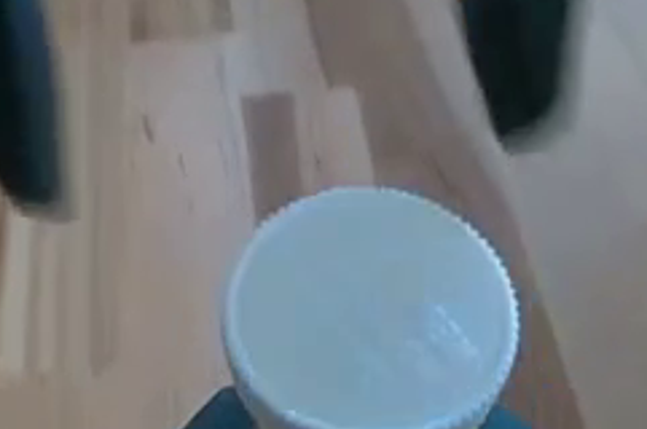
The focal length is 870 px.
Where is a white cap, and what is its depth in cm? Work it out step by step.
Pixel: (369, 301)
Edges: (224, 331), (516, 331)
Span in pixels = 516 - 224 = 292 px
True span ≈ 2.4 cm
Depth = focal length * true span / span in pixels = 870 * 2.4 / 292 = 7.2 cm
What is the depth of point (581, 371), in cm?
26.6
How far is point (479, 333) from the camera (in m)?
0.072
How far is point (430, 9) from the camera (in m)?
0.368
